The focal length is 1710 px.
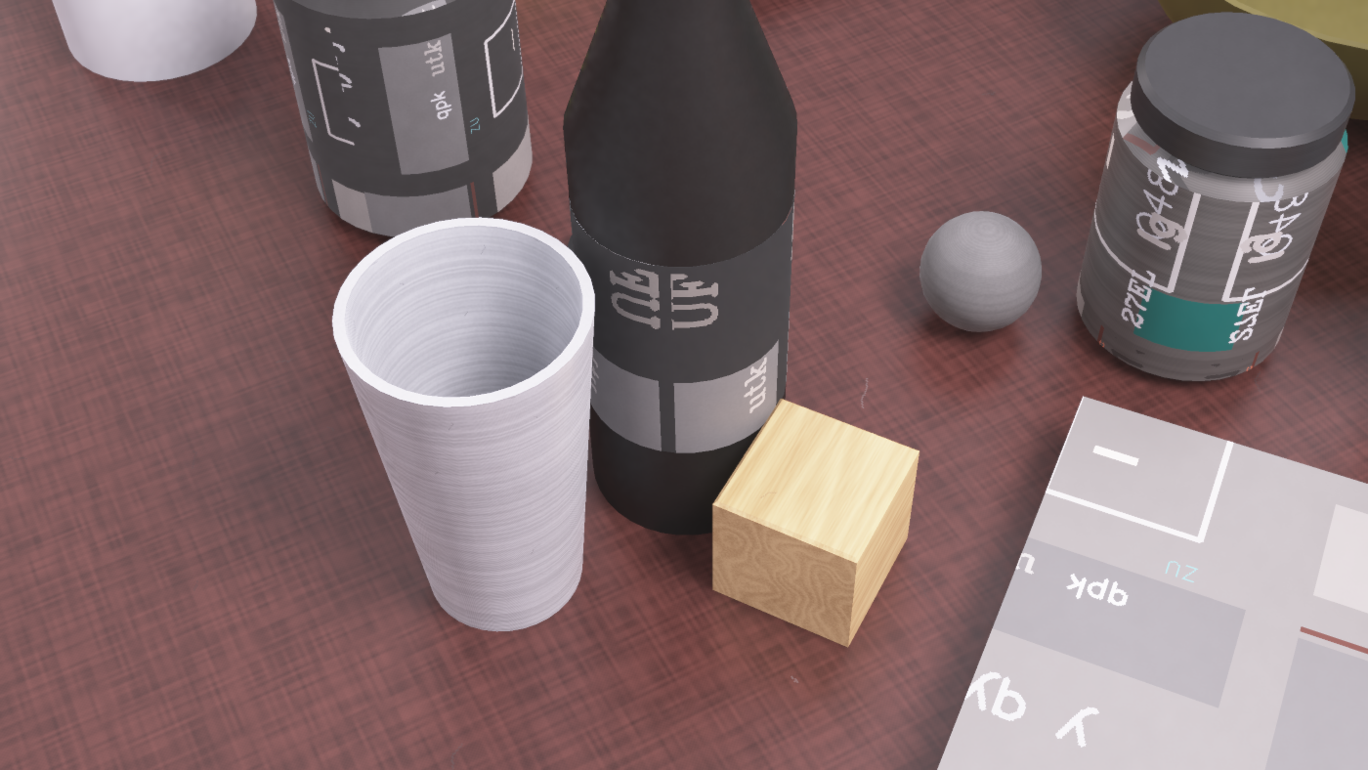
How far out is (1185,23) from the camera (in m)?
0.515

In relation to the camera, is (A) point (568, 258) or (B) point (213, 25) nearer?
(A) point (568, 258)

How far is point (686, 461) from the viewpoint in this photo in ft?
1.619

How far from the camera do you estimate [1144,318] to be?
53.8cm

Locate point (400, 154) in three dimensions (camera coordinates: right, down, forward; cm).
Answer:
(-9.5, -7.7, 57.1)

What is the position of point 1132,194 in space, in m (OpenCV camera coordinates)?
(0.135, -0.057, 0.514)

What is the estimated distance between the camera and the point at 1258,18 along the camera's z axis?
51.6 cm

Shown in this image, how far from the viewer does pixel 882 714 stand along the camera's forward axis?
478 mm

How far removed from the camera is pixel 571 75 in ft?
2.191

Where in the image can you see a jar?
(1213, 193)

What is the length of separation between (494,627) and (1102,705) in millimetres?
172

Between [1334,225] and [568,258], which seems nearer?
[568,258]

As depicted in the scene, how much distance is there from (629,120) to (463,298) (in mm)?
83

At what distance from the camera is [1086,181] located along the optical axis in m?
0.623

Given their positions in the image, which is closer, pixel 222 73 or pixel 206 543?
pixel 206 543

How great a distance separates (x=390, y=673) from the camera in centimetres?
49.0

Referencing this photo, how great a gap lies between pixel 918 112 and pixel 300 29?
236 mm

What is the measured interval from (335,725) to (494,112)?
215mm

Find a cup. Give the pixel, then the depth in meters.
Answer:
[485, 451], 0.424 meters
